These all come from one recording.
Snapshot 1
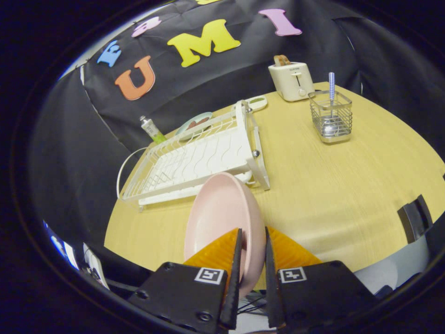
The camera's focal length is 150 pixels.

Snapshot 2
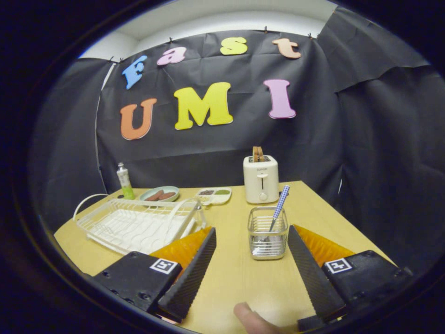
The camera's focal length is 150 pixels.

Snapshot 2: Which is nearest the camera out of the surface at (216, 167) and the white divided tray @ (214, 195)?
The white divided tray @ (214, 195).
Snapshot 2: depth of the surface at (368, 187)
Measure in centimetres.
46cm.
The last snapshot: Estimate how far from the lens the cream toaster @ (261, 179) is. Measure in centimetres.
48cm.
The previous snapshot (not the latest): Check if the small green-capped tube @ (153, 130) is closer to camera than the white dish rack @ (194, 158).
Nope.
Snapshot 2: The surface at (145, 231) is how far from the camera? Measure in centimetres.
37cm.
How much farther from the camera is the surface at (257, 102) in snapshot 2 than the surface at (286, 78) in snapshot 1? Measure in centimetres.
36cm.
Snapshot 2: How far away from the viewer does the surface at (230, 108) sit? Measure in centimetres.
77cm.
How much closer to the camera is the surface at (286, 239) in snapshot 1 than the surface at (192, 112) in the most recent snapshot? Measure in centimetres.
69cm.
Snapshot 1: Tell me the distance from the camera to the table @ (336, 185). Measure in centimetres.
19cm.
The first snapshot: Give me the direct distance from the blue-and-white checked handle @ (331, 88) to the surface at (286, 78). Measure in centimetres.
25cm.
